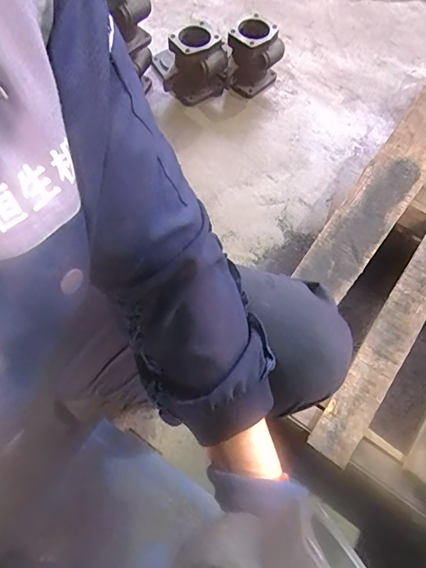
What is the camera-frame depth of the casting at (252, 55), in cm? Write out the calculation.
Edge pixels: (255, 12), (254, 96)
Actual size across the line of sight ≈ 20.2 cm
Apparent size = √((255 - 254)² + (96 - 12)²) = 84 px
Focal length ≈ 430 px
Depth = focal length × actual size / apparent size = 430 × 20.2 / 84 = 103.4 cm
